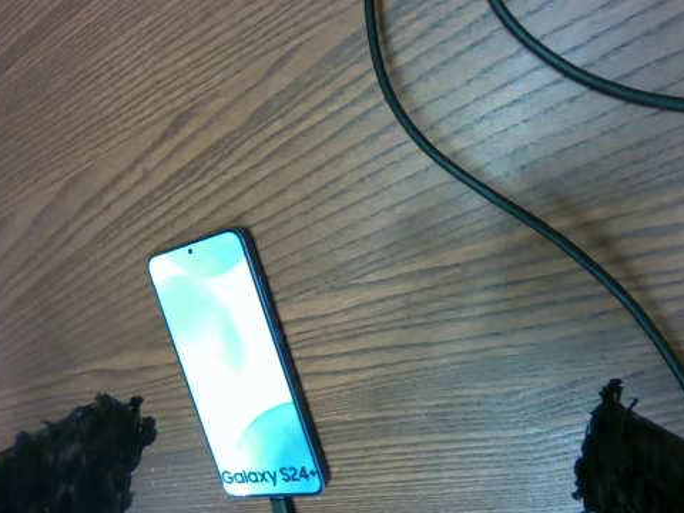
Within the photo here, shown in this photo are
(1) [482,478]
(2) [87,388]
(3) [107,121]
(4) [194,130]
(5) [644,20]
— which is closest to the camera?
(5) [644,20]

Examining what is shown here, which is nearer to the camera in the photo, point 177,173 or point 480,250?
point 480,250

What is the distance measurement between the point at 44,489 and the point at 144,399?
270 millimetres

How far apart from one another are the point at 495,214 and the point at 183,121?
178mm

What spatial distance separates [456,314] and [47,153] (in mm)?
282

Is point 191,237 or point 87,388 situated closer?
point 191,237

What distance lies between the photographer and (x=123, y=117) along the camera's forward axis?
0.919ft

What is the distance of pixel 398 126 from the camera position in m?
0.215

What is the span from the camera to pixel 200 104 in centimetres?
25.7

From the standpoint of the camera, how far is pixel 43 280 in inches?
13.25

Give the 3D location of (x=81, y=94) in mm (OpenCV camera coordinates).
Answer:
(-160, -99, 290)

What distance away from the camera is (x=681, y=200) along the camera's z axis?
174mm

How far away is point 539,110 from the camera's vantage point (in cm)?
18.9

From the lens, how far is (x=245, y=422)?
275 millimetres

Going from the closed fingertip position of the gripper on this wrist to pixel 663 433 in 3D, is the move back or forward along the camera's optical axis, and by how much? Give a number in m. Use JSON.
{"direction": "back", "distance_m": 0.022}

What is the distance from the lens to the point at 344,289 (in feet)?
0.793

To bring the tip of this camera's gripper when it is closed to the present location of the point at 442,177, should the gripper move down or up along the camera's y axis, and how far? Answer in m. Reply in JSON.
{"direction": "up", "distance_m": 0.071}

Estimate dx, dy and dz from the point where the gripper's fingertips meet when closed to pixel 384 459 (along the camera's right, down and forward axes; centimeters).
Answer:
(1.8, 7.6, 15.6)

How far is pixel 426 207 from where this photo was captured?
0.709ft

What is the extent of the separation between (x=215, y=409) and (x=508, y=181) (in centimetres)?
21.2

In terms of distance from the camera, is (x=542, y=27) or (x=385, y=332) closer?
(x=542, y=27)

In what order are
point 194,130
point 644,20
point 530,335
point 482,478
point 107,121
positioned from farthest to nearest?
point 107,121
point 194,130
point 482,478
point 530,335
point 644,20

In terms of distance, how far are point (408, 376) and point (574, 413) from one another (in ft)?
0.261

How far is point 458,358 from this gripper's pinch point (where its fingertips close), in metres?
0.139

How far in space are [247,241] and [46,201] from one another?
16.5 centimetres

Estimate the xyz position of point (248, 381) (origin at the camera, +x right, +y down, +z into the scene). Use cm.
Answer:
(-5.3, 7.1, 26.8)

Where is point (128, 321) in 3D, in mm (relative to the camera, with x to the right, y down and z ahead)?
(-139, 43, 310)
